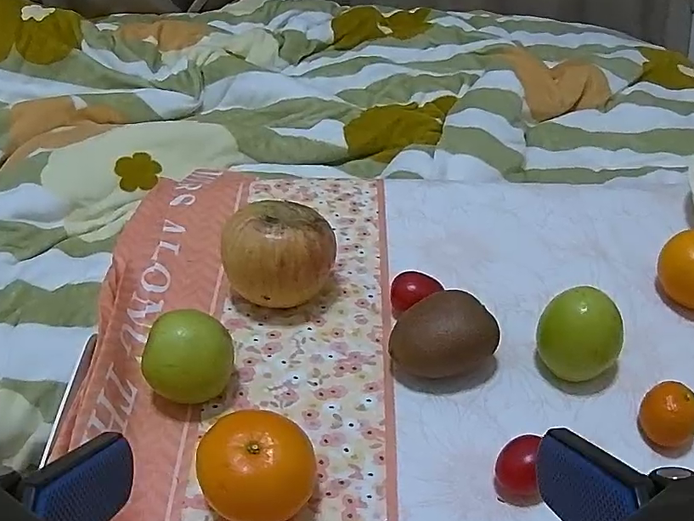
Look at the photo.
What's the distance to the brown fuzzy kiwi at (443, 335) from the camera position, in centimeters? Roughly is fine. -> 35 cm
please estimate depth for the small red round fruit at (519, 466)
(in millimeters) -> 298 mm
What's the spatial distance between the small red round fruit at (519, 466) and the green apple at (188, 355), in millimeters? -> 179 mm
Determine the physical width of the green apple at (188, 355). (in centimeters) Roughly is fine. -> 5 cm
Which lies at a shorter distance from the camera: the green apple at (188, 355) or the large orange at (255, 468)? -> The large orange
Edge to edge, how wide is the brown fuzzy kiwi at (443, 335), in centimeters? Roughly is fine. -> 6 cm
